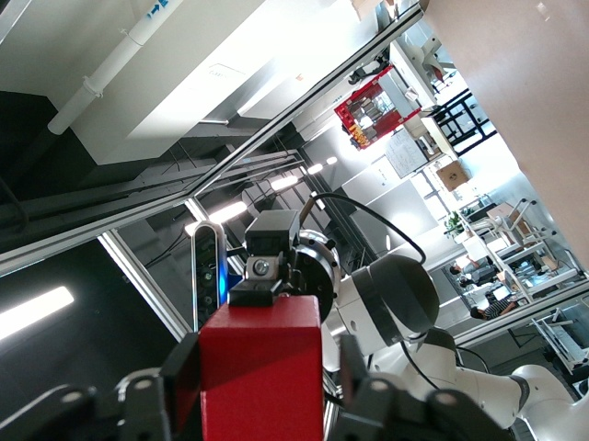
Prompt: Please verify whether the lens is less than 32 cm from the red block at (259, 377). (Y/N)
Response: Y

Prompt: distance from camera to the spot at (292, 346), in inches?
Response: 5.6

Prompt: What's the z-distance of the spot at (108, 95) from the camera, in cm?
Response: 285.9

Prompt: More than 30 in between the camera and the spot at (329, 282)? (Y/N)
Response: N

